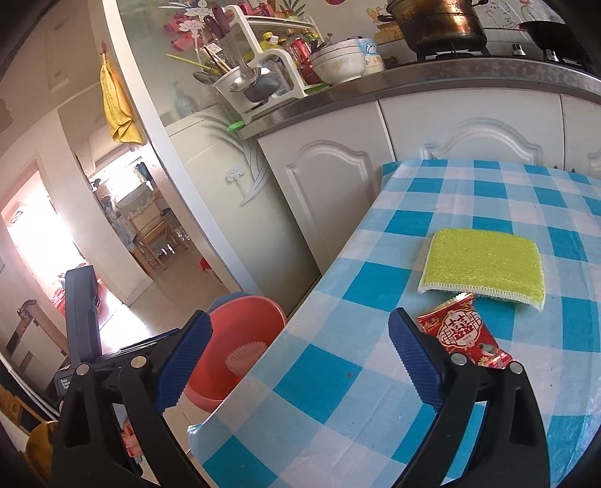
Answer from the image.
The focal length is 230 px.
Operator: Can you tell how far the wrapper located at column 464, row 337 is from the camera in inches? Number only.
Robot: 5.0
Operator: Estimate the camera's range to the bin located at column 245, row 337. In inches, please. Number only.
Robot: 18.4
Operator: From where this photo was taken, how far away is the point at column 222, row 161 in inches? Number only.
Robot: 27.0
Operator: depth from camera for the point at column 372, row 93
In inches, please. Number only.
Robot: 14.7
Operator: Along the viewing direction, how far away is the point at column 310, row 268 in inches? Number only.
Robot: 41.2
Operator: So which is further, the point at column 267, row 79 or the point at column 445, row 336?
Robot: point at column 267, row 79
